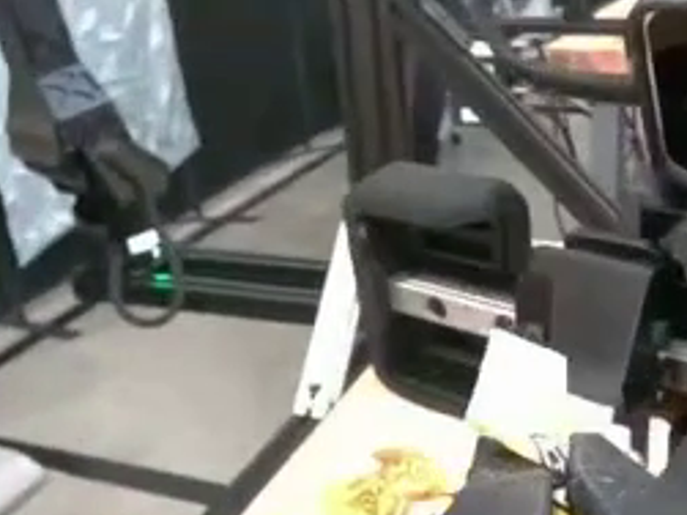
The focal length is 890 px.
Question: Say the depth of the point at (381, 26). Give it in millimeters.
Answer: It's 553 mm away.

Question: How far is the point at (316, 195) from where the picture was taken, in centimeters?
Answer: Maybe 366.3 cm.

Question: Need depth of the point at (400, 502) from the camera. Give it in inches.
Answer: About 17.2 in from the camera.

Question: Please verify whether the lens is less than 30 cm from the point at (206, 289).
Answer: no

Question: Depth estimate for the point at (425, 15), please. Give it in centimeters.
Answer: 53.9 cm or so.

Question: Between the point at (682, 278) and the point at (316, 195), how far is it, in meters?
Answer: Approximately 3.501 m.

